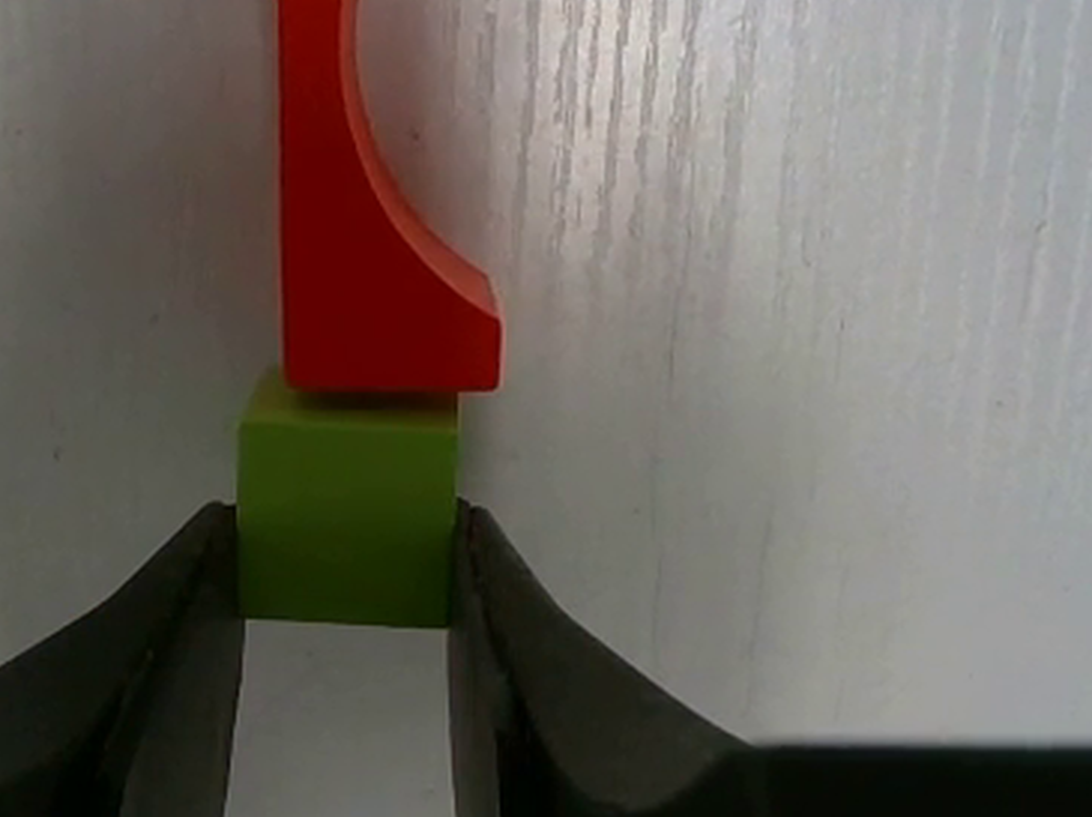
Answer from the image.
Q1. Does the lime-green cube fit in 5.2cm of space side to side?
(A) No (B) Yes
A1. B

Q2. What's the depth to the red arch?
(A) 27.4cm (B) 5.8cm (C) 12.6cm
A2. C

Q3. Taking depth into account, what's the distance between the lime-green cube @ (x=345, y=501) and the red arch @ (x=357, y=178)?
(A) 0.9cm (B) 3.6cm (C) 1.8cm (D) 7.0cm
A3. B

